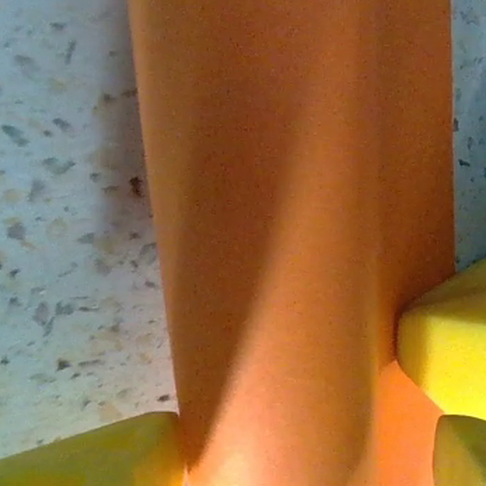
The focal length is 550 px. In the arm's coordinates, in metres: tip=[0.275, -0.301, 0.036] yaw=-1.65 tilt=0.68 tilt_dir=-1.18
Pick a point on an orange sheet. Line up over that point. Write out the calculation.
Orange sheet: at (292, 27)
Where the gripper would land: (307, 443)
Offset right in the picture ≈ -0.005 m
Offset up in the picture ≈ 0.066 m
Picture right, in the arm's axes = (cos(yaw), sin(yaw)) = (cos(-1.65), sin(-1.65)) = (-0.079, -0.997)
Picture up, in the arm's axes = (-sin(yaw), cos(yaw)) = (0.997, -0.079)
Move = offset right · picture right + offset up · picture up = -0.005 · (-0.079, -0.997) + 0.066 · (0.997, -0.079) = (0.066, 0.000) m
Target = tip + move = (0.275, -0.301) + (0.066, 0.000) = (0.341, -0.301) m
Distance to move = √(0.066² + 0.000²) = 0.066 m
Lined up already (within 0.02 m)? 0.066 ≥ 0.02, so no
